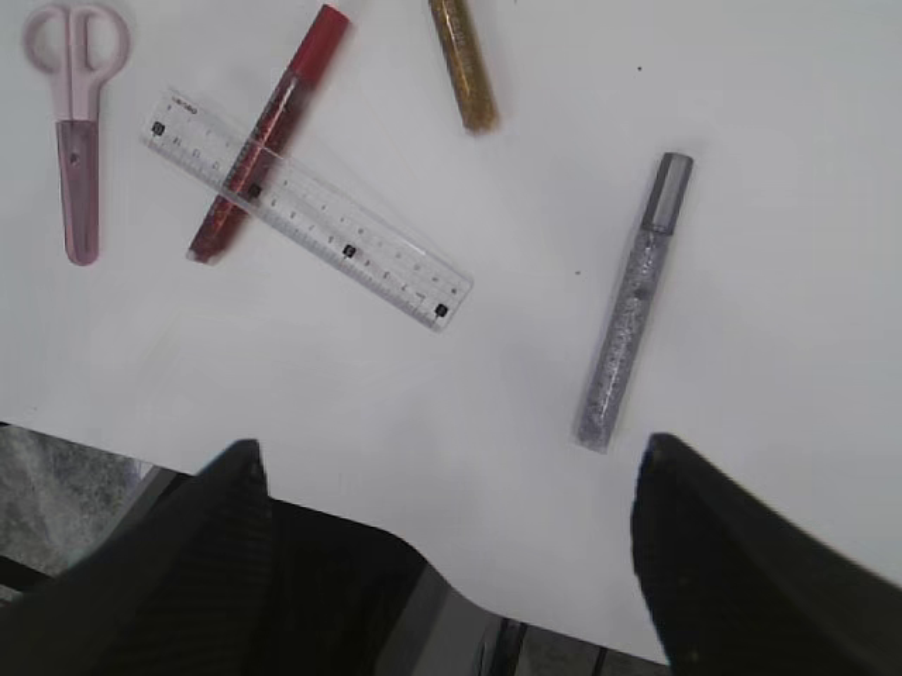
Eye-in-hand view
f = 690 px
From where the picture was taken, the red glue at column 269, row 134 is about 31.0 cm away.
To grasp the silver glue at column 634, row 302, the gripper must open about 1.4 cm.
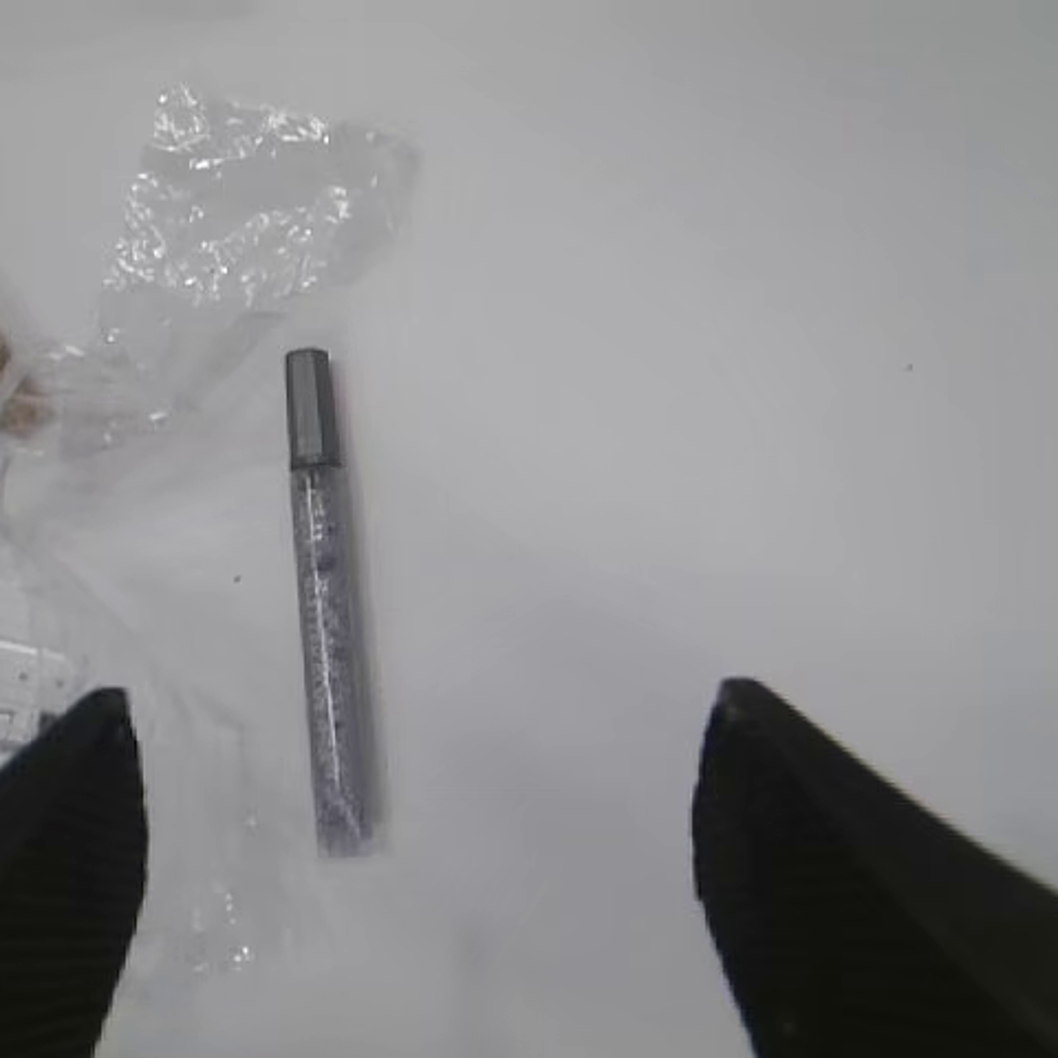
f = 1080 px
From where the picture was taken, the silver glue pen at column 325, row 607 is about 27.4 cm away.
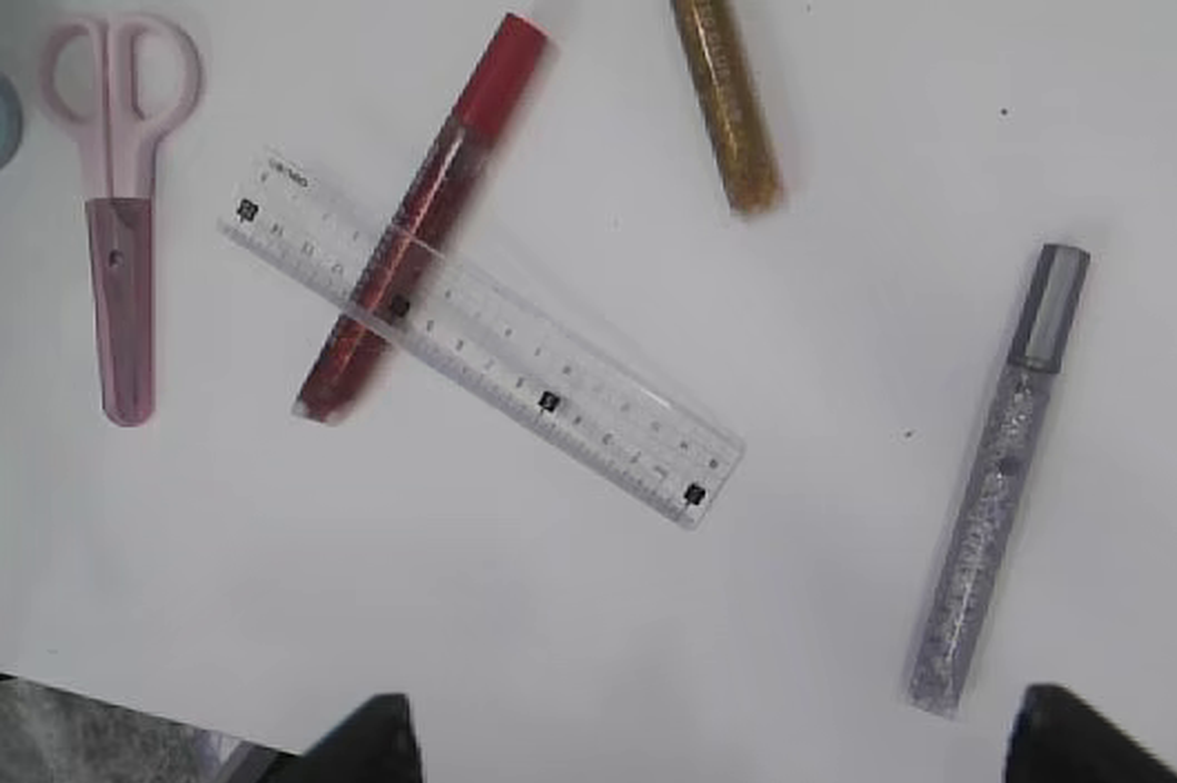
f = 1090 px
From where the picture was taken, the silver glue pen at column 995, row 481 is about 28.9 cm away.
